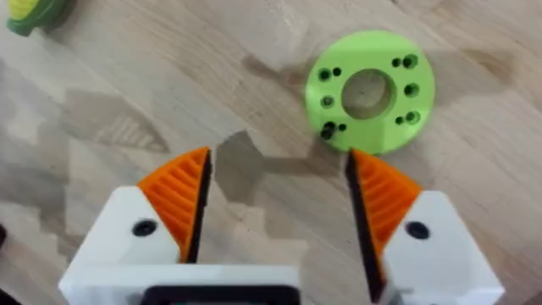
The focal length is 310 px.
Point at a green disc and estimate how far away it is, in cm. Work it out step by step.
Location: (371, 50)
Endpoints: (306, 84), (433, 98)
Apparent size = √((433 - 306)² + (98 - 84)²) = 128 px
Real size ≈ 8.7 cm
Distance = focal length · real size / apparent size = 310 · 8.7 / 128 = 21.1 cm
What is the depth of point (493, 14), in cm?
21.6
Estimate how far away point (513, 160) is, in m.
0.23
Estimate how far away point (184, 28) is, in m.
0.25
